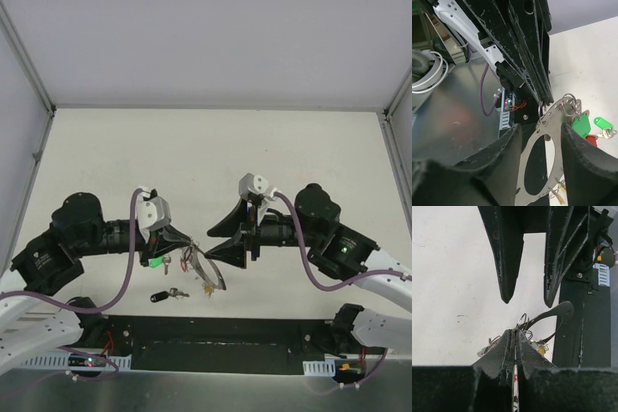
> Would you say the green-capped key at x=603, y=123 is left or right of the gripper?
right
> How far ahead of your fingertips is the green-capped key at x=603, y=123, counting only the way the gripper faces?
161 millimeters
